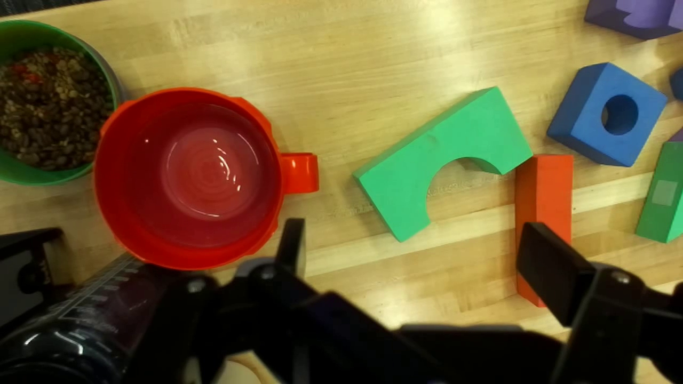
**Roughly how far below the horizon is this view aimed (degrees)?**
79

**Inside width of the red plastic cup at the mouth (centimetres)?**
12.9

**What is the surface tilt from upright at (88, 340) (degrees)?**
23

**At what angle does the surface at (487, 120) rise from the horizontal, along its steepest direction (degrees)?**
2

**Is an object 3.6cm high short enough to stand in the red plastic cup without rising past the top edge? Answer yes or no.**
yes

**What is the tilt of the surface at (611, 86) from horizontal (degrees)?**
1

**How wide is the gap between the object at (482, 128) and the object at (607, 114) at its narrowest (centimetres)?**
3.8

